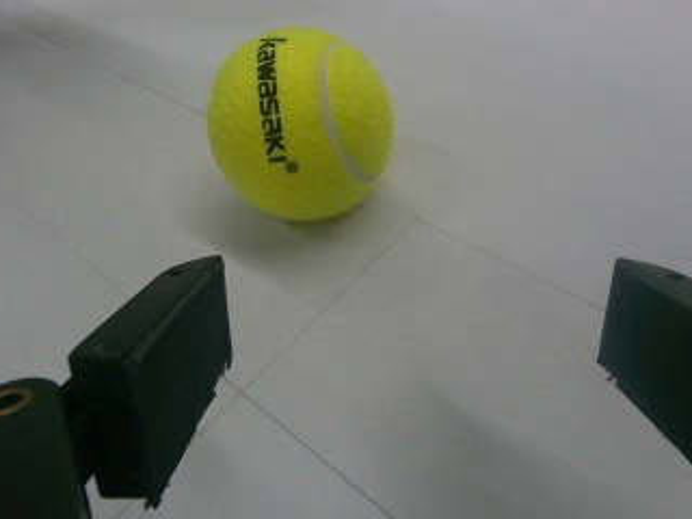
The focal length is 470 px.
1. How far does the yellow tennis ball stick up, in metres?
0.066 m
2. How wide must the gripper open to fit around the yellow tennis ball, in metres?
0.061 m
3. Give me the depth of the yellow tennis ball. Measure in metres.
0.143 m
